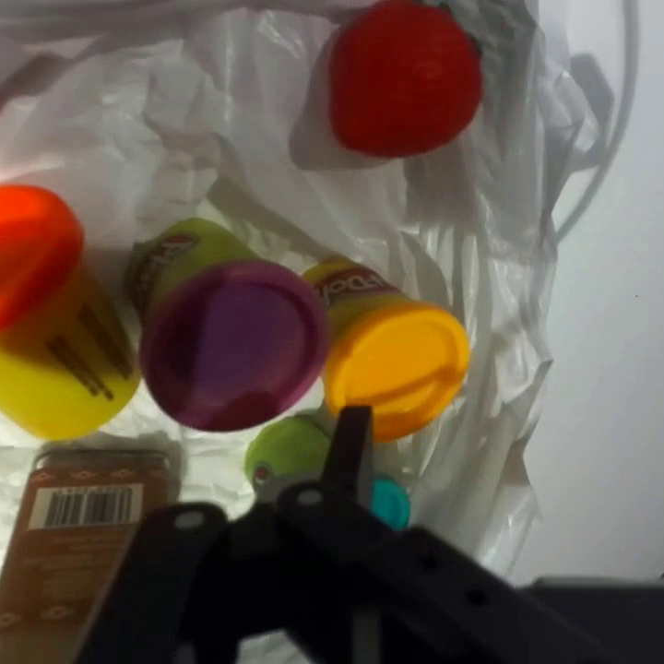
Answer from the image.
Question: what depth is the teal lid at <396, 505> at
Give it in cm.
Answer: 25.8cm

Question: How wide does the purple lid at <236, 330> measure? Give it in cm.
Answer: 4.9cm

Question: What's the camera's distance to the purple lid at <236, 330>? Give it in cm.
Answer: 18.2cm

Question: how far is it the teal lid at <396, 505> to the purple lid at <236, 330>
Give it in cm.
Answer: 10.8cm

